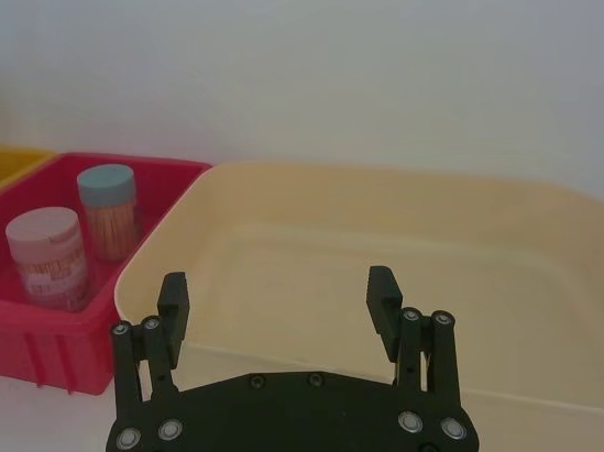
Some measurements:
Out of the pink lid at (47, 255) and the big cream plastic tray, closest to the camera is the pink lid.
The breadth of the blue lid at (107, 186) is about 4.8 centimetres.
Measured point to point, the big cream plastic tray at (346, 176) and the pink lid at (47, 255) are 26.9 centimetres apart.
In this image, the depth of the red plastic bin is roughly 26.0 centimetres.
The depth of the blue lid at (107, 186) is 37.5 centimetres.
